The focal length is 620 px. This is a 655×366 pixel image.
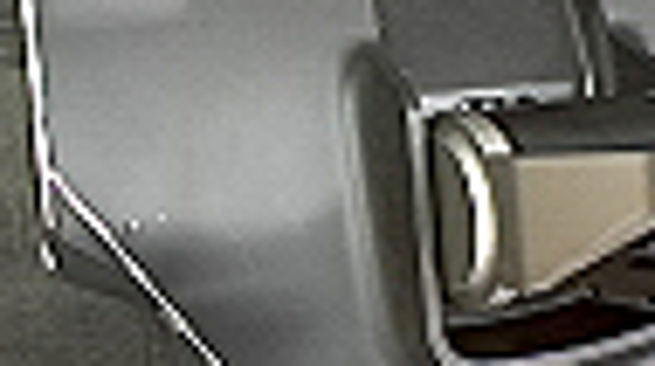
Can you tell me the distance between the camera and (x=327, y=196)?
405mm

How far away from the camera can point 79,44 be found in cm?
37.0

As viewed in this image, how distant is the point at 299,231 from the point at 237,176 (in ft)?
0.175

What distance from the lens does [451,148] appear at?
0.372 m

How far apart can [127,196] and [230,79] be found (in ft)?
0.322

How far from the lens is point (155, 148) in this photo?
14.86 inches

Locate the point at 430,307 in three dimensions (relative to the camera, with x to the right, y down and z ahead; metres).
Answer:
(0.065, 0.078, 0.389)

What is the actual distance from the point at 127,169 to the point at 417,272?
0.624ft

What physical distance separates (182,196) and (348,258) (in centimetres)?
11.4

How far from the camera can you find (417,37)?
1.532ft

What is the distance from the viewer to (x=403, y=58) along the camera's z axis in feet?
1.511

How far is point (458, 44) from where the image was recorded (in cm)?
47.6

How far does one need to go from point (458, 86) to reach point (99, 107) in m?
0.257

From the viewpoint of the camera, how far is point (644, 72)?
466 mm

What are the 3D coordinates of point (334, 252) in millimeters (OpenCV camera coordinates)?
(4, 45, 403)

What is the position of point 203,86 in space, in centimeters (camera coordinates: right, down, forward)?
(-7.8, -6.1, 38.9)

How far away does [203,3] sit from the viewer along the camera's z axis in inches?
15.51

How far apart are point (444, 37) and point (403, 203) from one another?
0.502ft
